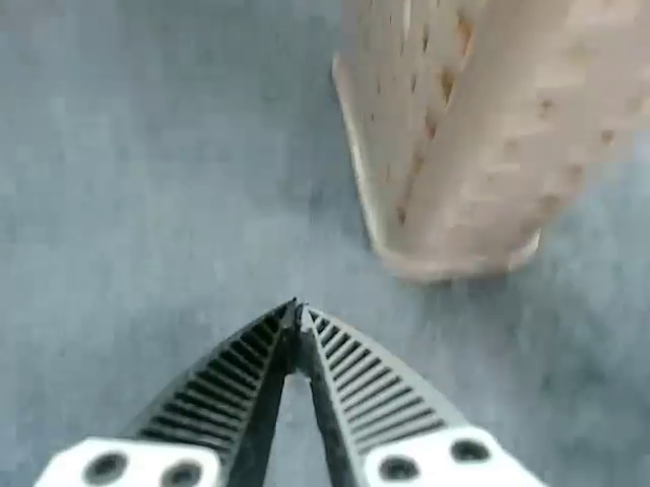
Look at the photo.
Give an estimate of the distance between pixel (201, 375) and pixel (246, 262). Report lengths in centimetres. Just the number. 9.3
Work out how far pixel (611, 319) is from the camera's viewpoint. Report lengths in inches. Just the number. 7.4
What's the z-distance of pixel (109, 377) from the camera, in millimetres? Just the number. 164
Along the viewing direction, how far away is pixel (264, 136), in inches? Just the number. 8.8
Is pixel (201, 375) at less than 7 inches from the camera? yes
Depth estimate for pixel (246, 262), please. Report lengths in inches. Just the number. 7.5
